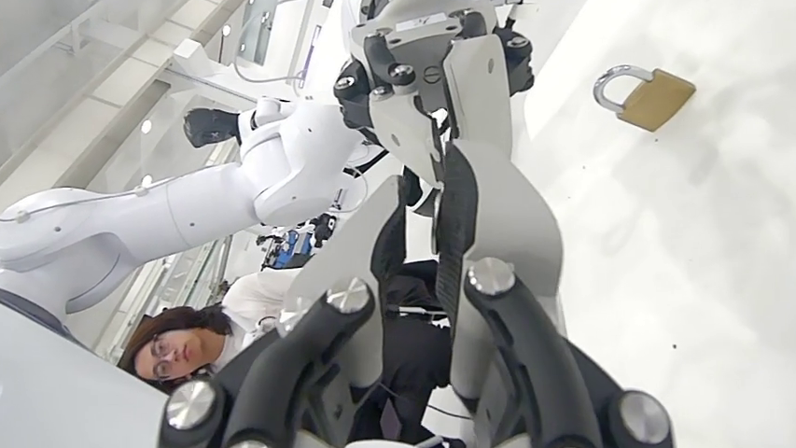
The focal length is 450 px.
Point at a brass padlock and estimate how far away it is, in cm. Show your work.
Location: (650, 101)
Edges: (629, 123), (651, 71)
Size in the image = sqrt((651 - 629)^2 + (123 - 71)^2) = 56 px
Physical size ≈ 4.0 cm
Distance = focal length * physical size / size in the image = 450 * 4.0 / 56 = 32.1 cm
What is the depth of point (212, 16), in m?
5.263
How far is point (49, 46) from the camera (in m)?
3.857
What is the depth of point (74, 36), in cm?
408.1
